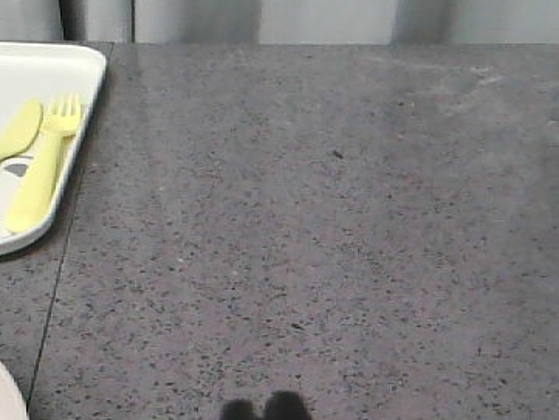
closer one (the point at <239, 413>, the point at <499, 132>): the point at <239, 413>
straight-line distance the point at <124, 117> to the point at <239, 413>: 46.5 centimeters
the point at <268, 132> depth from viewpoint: 54.2 centimeters
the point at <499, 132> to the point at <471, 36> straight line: 18.3 centimeters
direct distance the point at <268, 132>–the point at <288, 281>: 16.4 centimeters
